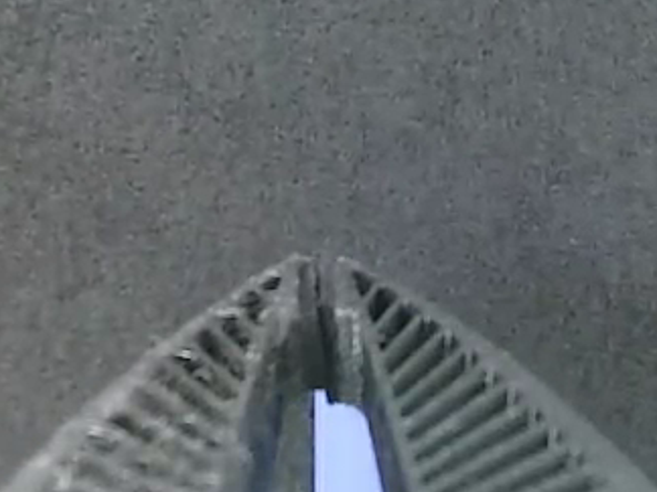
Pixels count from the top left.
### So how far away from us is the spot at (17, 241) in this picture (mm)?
Approximately 180 millimeters.

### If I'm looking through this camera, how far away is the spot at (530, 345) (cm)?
It's about 17.7 centimeters away.

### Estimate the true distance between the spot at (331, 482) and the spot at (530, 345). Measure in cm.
It comes to 5.1 centimeters.

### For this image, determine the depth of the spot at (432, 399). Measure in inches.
Around 4.2 inches.

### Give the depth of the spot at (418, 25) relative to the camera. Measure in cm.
Around 19.3 centimeters.

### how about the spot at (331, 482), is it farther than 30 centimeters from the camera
no

